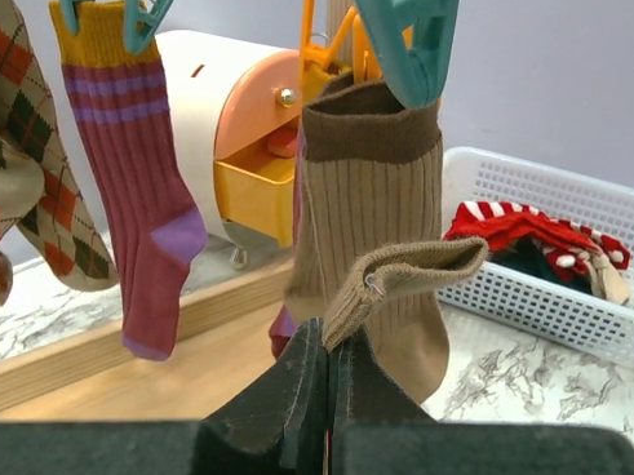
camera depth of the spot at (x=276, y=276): 59.4 centimeters
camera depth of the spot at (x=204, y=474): 3.9 centimeters
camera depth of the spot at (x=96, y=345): 50.9 centimeters
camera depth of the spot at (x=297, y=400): 8.5 centimeters
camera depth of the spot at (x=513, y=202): 72.0 centimeters
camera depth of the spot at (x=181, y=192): 43.3 centimeters
